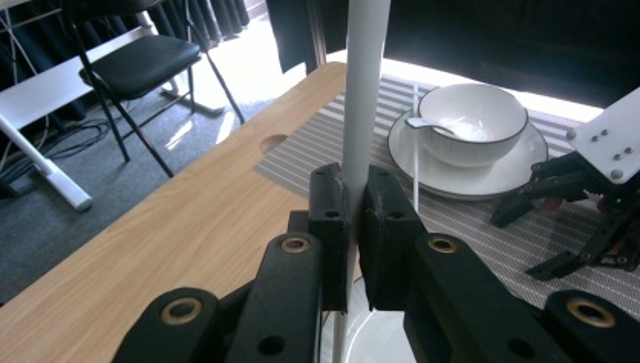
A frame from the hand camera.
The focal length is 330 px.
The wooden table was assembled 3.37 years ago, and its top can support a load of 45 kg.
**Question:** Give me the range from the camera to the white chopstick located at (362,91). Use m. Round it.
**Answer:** 0.08 m.

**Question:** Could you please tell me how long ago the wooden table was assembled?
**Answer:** The wooden table was assembled 3.37 years ago.

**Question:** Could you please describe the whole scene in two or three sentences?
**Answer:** A black gripper holds a long, thin white stick upright over a light wooden table. On a grey striped mat, a white bowl with a dark rim and a spoon in it sits on a matching plate, with another black gripper at the right. A black folding chair stands on the grey carpet in the background.

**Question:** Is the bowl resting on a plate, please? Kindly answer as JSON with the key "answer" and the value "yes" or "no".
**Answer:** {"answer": "yes"}

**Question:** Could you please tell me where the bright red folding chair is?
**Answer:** The chair is black, at the upper left.

